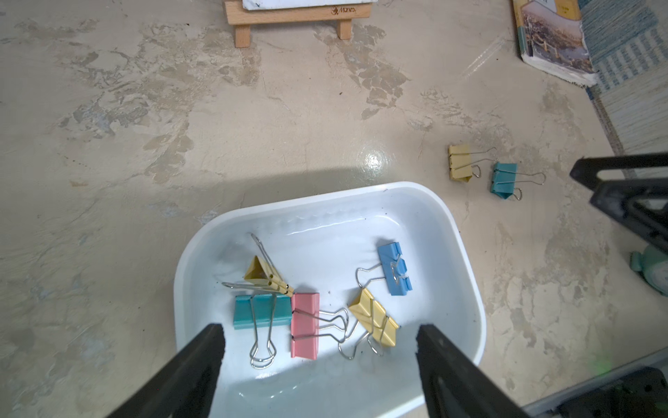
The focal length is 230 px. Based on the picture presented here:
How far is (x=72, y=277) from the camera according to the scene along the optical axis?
8.08 inches

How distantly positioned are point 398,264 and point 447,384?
0.178 meters

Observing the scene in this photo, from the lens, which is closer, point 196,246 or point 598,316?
point 196,246

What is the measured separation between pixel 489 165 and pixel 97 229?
50.2 centimetres

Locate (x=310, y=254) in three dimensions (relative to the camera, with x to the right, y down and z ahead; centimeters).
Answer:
(-1.3, 5.1, 24.7)

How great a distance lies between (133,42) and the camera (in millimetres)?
274

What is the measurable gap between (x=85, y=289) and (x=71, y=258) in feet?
0.097

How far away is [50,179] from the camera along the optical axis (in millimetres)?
220

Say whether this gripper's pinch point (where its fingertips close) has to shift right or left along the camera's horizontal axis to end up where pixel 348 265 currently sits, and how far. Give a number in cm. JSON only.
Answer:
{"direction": "right", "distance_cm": 2.7}

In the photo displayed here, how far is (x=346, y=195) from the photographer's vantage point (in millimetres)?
204

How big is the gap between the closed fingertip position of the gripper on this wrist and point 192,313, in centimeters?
12.2

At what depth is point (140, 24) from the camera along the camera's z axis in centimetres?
28.2

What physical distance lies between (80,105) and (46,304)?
0.184 m

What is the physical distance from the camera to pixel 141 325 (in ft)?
0.682

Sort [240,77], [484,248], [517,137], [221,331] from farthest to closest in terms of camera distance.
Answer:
[517,137] > [484,248] > [240,77] > [221,331]

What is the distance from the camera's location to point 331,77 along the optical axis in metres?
0.332

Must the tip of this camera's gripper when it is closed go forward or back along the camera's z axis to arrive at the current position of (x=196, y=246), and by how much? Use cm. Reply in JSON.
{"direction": "forward", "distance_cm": 7.0}

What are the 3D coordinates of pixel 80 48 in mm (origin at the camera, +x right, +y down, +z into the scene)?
(-268, -160, 258)

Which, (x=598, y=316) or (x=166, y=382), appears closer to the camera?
(x=166, y=382)

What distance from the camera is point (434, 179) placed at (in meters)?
0.333

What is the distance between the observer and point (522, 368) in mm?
292

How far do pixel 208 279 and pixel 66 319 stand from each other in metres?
0.120

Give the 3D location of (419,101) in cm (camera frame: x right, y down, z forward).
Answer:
(15.1, -14.7, 36.3)

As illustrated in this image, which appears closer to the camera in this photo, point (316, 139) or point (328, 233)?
point (328, 233)

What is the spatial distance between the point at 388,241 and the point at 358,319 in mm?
86

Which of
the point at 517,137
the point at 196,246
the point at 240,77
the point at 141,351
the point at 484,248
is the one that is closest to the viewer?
the point at 196,246

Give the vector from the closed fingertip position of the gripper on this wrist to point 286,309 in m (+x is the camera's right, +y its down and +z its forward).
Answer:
(-0.033, 0.041, 0.117)
